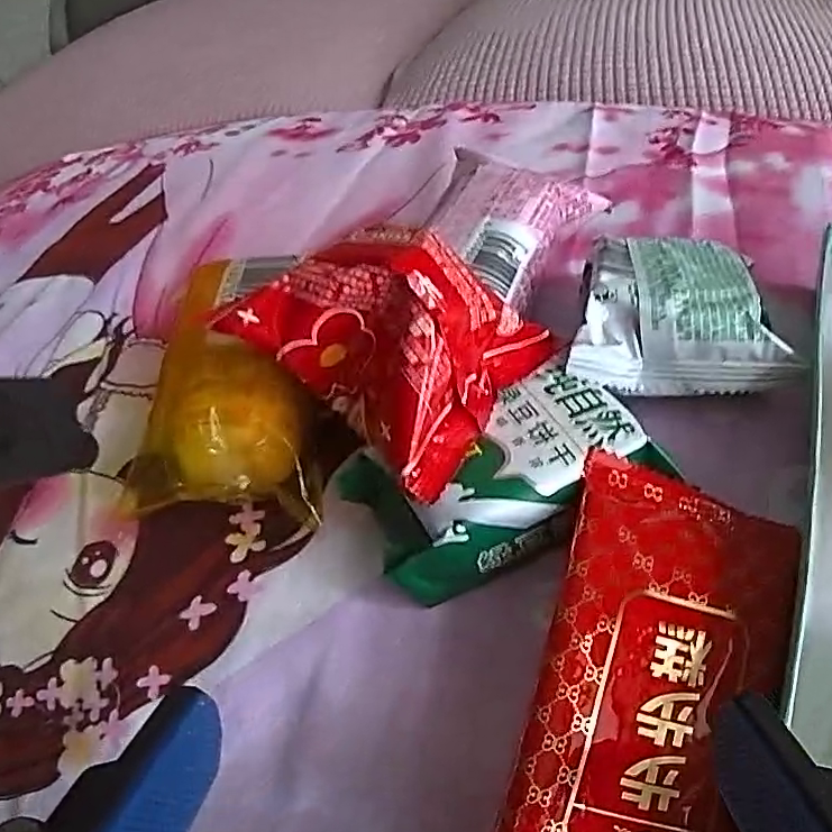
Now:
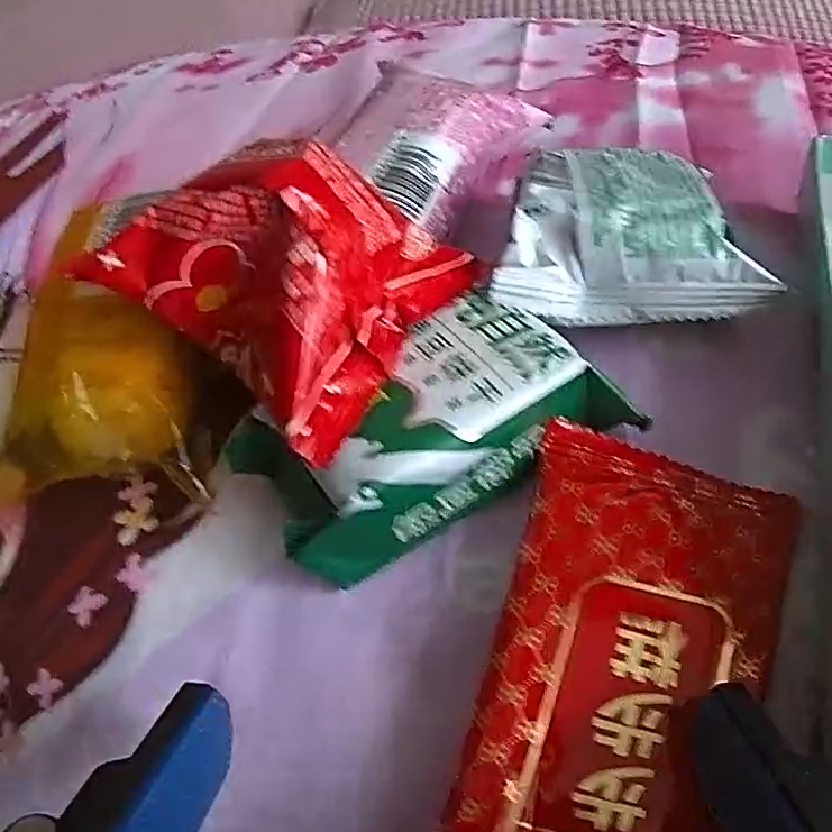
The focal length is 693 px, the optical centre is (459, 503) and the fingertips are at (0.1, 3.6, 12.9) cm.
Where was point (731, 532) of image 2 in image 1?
[744, 554]
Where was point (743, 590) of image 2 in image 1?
[754, 603]
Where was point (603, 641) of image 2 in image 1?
[642, 646]
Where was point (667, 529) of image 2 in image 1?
[693, 550]
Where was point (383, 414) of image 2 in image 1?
[477, 466]
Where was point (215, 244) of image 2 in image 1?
[340, 311]
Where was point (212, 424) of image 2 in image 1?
[321, 460]
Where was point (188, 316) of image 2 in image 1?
[310, 369]
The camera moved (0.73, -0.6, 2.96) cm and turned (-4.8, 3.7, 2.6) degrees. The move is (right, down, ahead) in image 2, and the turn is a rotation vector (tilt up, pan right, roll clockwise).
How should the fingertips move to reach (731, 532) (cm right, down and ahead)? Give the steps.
Match in image 1: (744, 554)
Lens distortion: too large to triangulate
Estimated depth ≈ 13.0 cm
Right of the camera ≈ 5.4 cm
Down from the camera ≈ 0.6 cm
From the fingertips = (right, down, depth) - fingertips = (5.4, 0.6, 13.0) - (0.1, 3.6, 12.9) = (5.3, -3.0, 0.1) cm
Is that point where the fingertips would close? no
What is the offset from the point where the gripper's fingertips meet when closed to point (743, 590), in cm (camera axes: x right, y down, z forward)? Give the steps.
Match in image 1: (754, 603)
Lens distortion: too large to triangulate
Estimated depth ≈ 12.4 cm
Right of the camera ≈ 5.4 cm
Down from the camera ≈ 1.7 cm
From the fingertips = (right, down, depth) - fingertips = (5.4, 1.7, 12.4) - (0.1, 3.6, 12.9) = (5.3, -1.9, -0.5) cm
Is that point where the fingertips would close? no
